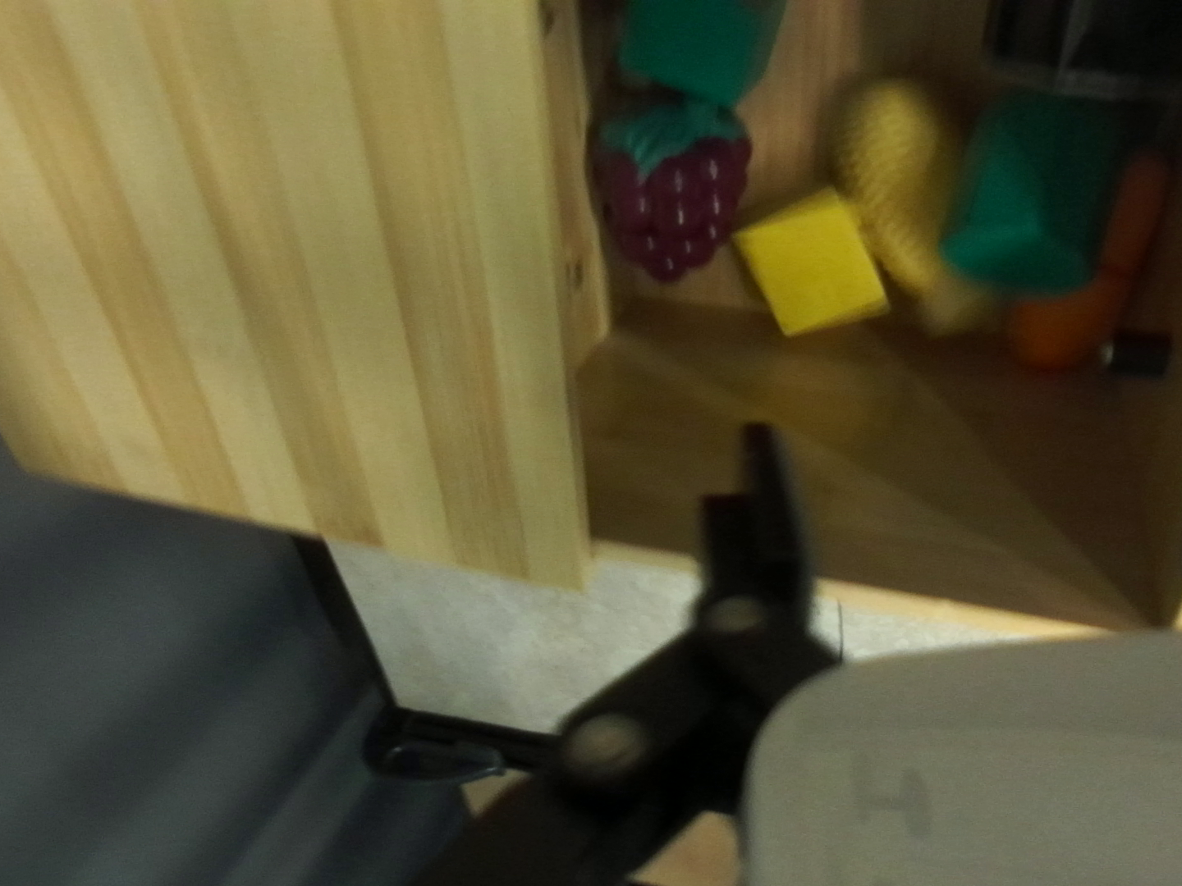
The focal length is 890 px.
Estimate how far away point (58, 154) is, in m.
0.19
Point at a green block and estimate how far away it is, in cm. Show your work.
Pixel: (698, 41)
Edges: (620, 53), (770, 53)
Span in pixels = 770 − 620 = 150 px
Physical span ≈ 4.2 cm
Depth = focal length × physical span / span in pixels = 890 × 4.2 / 150 = 24.9 cm
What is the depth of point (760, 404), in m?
0.27
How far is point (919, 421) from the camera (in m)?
0.26
